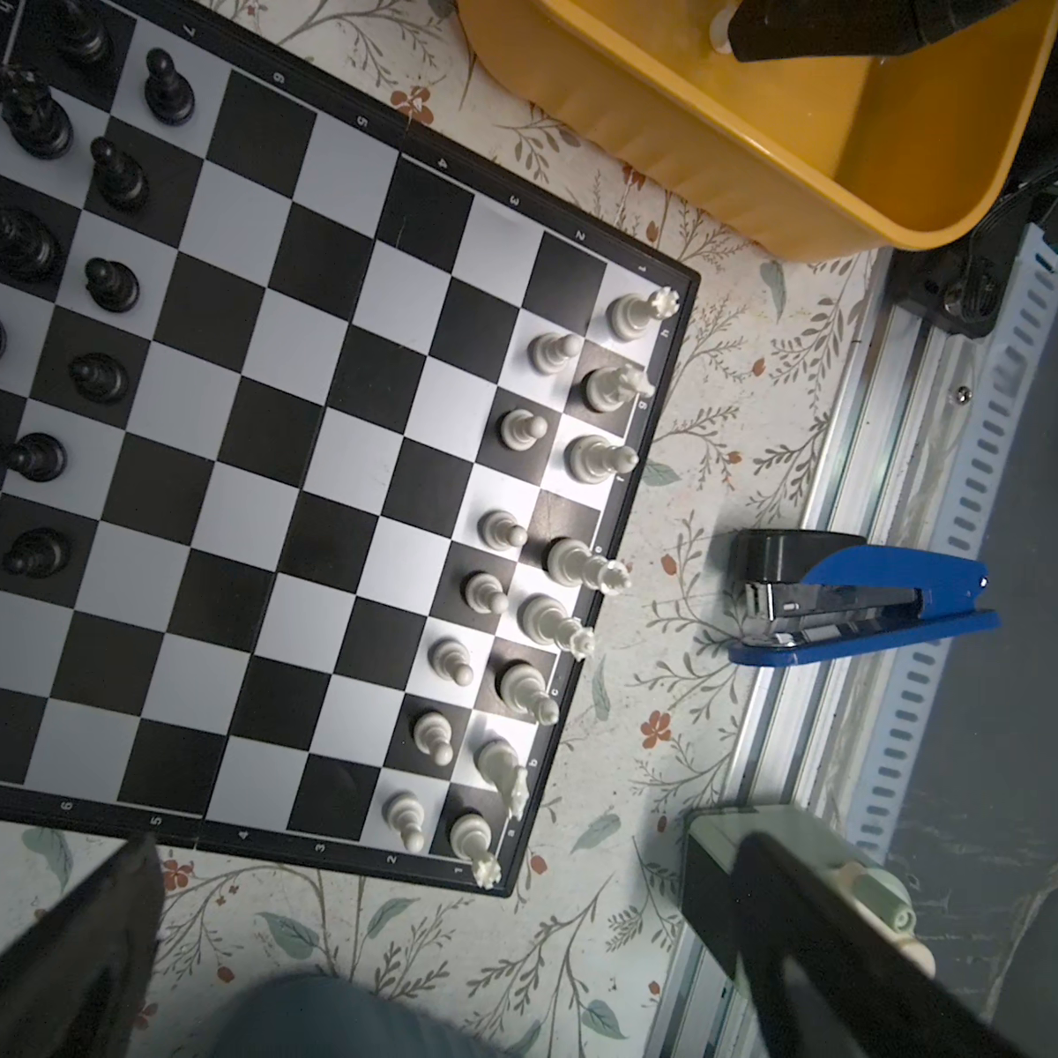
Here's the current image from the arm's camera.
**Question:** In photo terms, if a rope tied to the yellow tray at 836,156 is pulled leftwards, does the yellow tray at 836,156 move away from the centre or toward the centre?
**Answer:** toward the centre

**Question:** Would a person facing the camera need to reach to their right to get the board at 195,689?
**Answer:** yes

